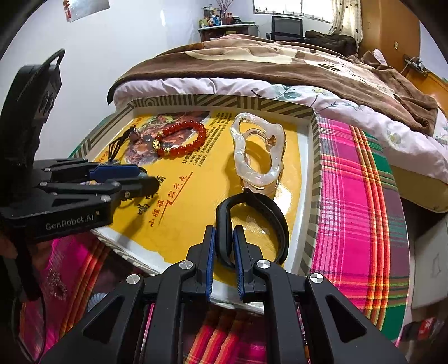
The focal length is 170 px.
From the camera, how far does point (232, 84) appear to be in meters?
0.46

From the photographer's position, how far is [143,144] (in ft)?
0.74

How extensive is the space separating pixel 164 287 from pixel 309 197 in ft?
0.42

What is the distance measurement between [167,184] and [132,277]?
120 mm

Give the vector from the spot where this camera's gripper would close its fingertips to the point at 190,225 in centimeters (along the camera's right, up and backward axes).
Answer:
(-2.9, 0.4, -1.7)

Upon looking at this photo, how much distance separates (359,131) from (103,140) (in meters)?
0.44

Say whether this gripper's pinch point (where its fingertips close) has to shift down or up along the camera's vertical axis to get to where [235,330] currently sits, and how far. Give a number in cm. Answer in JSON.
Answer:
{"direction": "down", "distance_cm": 6.7}

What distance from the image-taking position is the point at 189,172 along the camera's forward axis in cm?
18.1

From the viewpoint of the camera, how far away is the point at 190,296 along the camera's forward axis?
0.214 ft

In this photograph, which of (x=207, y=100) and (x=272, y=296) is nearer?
(x=272, y=296)

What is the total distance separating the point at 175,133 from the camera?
230mm

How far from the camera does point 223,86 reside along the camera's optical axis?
466mm

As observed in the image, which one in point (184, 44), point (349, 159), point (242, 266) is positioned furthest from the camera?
point (184, 44)

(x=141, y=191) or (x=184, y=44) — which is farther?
(x=184, y=44)

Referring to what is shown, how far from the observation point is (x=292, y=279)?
2.79 inches

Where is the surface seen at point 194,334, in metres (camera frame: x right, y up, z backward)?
(-0.021, -0.109, -0.093)

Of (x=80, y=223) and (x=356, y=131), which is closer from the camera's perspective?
(x=80, y=223)

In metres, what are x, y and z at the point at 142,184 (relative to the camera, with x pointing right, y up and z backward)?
(-0.072, 0.004, -0.142)

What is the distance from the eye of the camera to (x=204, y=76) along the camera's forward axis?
1.693 ft

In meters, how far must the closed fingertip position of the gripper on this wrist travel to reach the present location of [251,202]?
0.04

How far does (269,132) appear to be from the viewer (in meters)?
0.15

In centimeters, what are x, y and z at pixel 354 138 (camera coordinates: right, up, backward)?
(19.8, 7.5, -19.6)

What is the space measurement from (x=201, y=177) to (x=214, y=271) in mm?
93

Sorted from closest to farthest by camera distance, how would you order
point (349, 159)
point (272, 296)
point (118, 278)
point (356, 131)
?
1. point (272, 296)
2. point (118, 278)
3. point (349, 159)
4. point (356, 131)

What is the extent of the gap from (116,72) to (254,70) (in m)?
1.28

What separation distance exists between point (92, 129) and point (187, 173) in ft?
4.60

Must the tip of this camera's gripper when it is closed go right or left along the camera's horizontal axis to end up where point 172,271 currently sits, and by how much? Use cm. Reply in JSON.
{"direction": "left", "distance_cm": 2.5}
